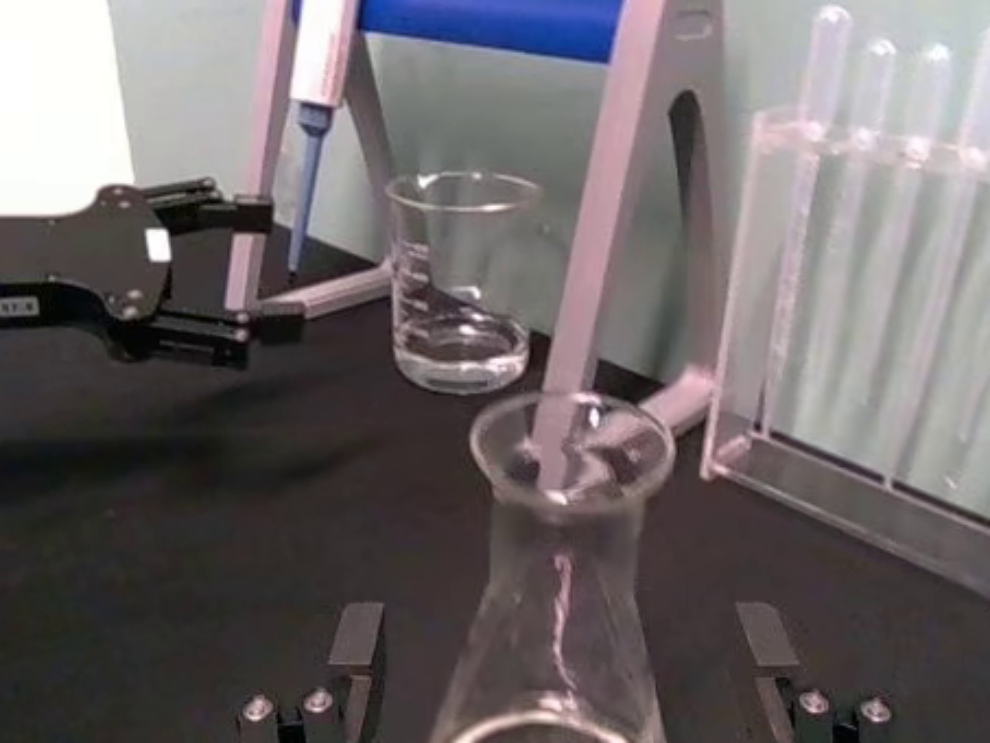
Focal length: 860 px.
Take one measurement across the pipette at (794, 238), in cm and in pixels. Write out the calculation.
True size ≈ 19.5 cm
Opposite edges: (765, 415), (834, 8)
Apparent size = √((834 − 765)² + (415 − 8)²) = 413 px
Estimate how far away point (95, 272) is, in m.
0.339
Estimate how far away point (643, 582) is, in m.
0.372
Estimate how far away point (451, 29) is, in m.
0.444
